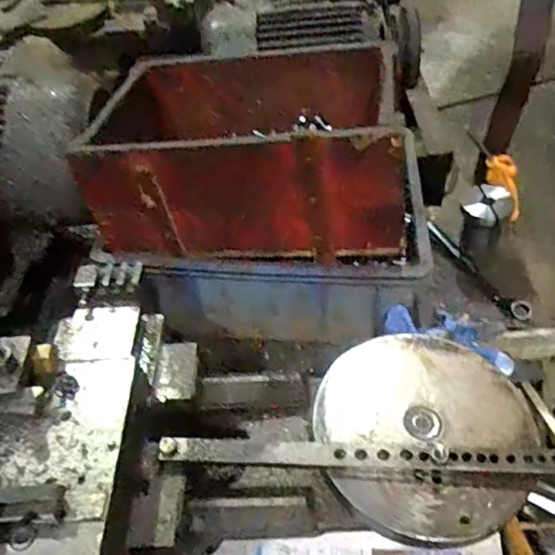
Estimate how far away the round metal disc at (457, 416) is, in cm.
48.2
